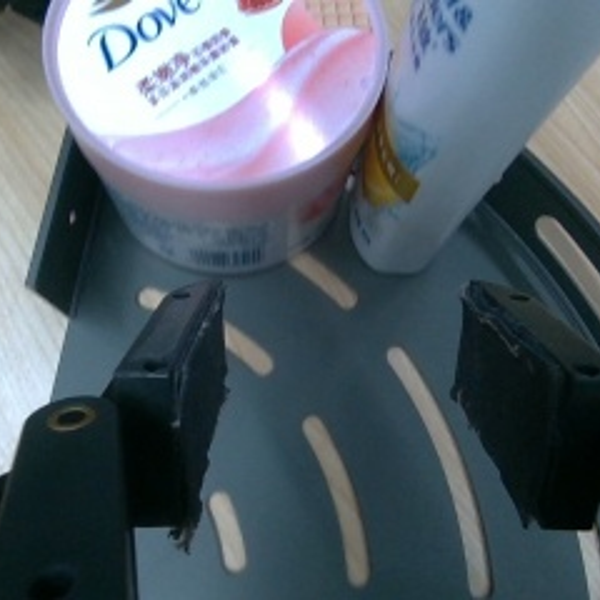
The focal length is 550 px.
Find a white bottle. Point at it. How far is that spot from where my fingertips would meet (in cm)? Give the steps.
Where the fingertips would meet: pixel (332, 331), depth: about 11.2 cm
White bottle: pixel (493, 56), depth: about 10.2 cm
Ahead = object depth - fingertip depth = 10.2 - 11.2 = -1.0 cm
Right of the fingertips: about 3.0 cm
Down from the fingertips: about -5.2 cm
Total distance = sqrt(ahead^2 + right^2 + down^2) = sqrt((-1.0)^2 + 3.0^2 + (-5.2)^2) = 6.1 cm
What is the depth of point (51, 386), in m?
0.190
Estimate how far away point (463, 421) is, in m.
0.195
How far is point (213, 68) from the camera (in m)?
0.148
